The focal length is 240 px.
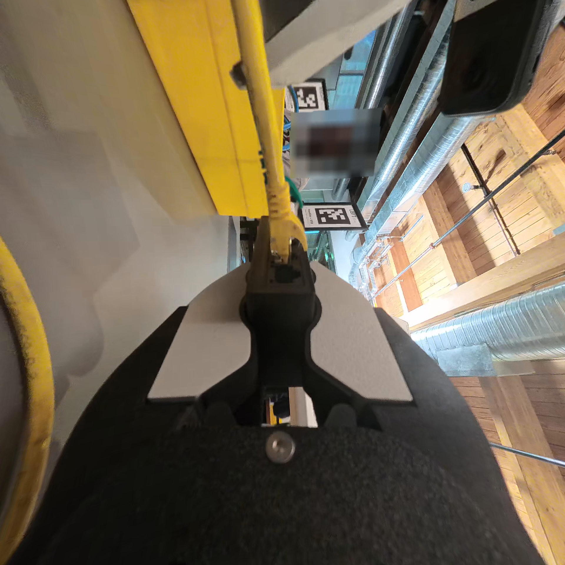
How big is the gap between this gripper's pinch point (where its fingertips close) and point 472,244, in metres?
3.950

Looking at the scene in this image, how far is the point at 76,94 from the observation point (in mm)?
109

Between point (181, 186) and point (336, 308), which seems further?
point (181, 186)

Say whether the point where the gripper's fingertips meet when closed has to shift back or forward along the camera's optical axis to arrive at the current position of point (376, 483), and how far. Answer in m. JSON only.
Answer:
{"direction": "back", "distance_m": 0.099}

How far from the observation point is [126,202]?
14.4 centimetres

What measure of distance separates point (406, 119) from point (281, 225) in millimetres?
4234

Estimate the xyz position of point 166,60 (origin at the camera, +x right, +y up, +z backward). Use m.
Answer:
(-0.089, 0.169, -0.181)

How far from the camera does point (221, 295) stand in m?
0.099

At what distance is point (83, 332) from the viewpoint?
106mm

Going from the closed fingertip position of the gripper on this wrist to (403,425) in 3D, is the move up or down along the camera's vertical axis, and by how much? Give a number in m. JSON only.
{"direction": "down", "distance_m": 0.044}

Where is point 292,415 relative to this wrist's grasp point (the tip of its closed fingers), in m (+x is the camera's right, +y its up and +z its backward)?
(0.017, -0.212, -0.217)

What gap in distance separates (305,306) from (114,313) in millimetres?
109

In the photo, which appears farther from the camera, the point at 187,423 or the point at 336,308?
the point at 336,308

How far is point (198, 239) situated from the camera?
0.289 meters

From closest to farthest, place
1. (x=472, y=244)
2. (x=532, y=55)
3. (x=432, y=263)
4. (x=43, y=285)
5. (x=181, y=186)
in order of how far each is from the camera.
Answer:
(x=43, y=285) < (x=532, y=55) < (x=181, y=186) < (x=472, y=244) < (x=432, y=263)

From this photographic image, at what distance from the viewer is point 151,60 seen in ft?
0.608

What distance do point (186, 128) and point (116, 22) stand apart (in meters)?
0.095

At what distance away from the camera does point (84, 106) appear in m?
0.113

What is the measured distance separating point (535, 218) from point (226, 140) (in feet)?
11.207

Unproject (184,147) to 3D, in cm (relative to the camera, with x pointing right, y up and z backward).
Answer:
(-10.6, 14.6, -25.6)

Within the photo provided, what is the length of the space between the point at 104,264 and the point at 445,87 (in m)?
0.231

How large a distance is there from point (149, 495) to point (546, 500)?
383.0 centimetres

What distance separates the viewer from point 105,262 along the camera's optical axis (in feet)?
0.403

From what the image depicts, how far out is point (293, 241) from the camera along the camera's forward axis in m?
0.098

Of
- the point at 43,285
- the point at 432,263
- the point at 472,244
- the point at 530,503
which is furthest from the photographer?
the point at 432,263

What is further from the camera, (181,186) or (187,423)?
(181,186)

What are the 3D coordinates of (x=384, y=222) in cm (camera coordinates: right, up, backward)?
(180.6, 106.4, -421.2)
